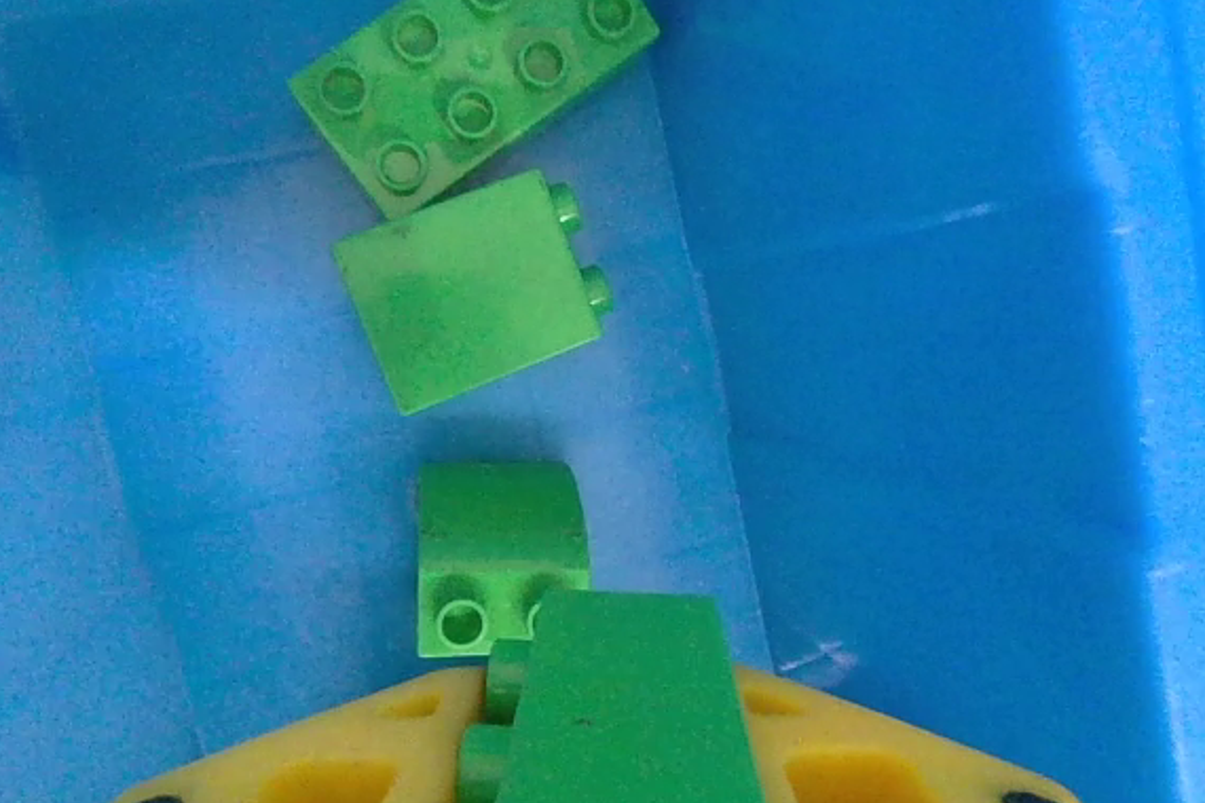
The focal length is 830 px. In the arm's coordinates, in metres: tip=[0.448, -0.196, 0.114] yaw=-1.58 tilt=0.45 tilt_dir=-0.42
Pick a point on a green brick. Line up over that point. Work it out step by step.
Green brick: at (618, 761)
Spot straight below the gripper: (521, 582)
Gap right in the image ≈ -0.004 m
Gap up in the image ≈ 0.009 m (measured parallel to the ground, though from here the point appears below the landing spot)
Image right, in the arm's axes = (cos(yaw), sin(yaw)) = (cos(-1.58), sin(-1.58)) = (-0.009, -1.000)
Image up, in the arm's axes = (-sin(yaw), cos(yaw)) = (1.000, -0.009)
Move = gap right × image right + gap up × image up = -0.004 × (-0.009, -1.000) + 0.009 × (1.000, -0.009) = (0.009, 0.004) m
Target = tip + move = (0.448, -0.196) + (0.009, 0.004) = (0.457, -0.192) m
Distance to move = √(0.009² + 0.004²) = 0.010 m
Lined up before the move (within 0.02 m)? 0.010 < 0.02, so yes
